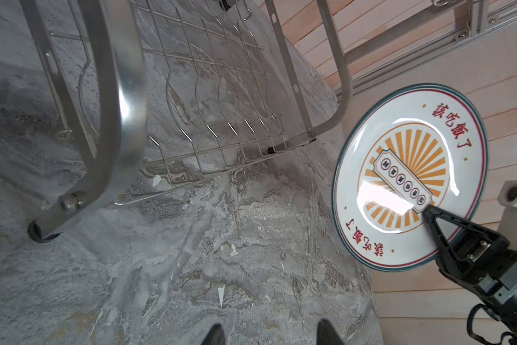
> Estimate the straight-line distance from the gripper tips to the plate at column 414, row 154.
30.0 centimetres
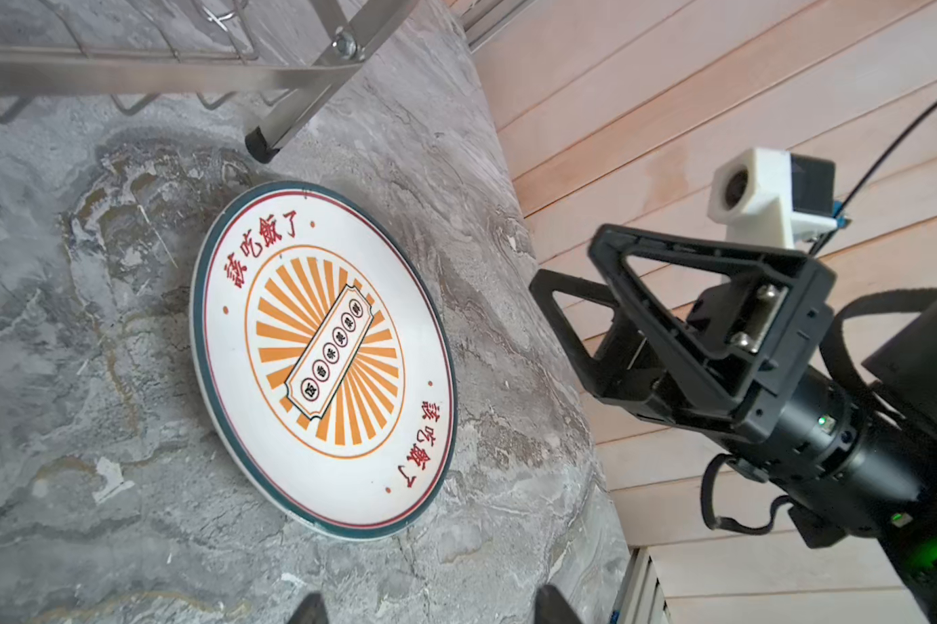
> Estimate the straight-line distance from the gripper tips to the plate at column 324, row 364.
15.9 centimetres
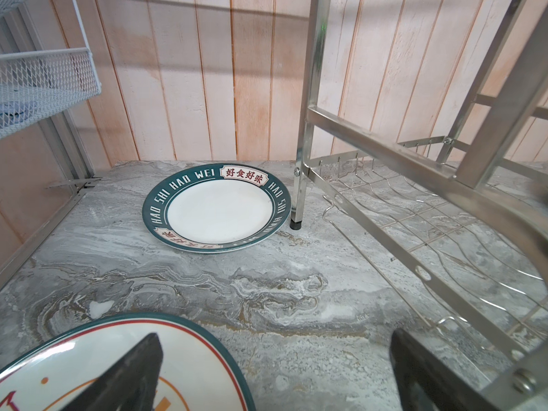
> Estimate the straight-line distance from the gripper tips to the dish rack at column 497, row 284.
30.6 centimetres
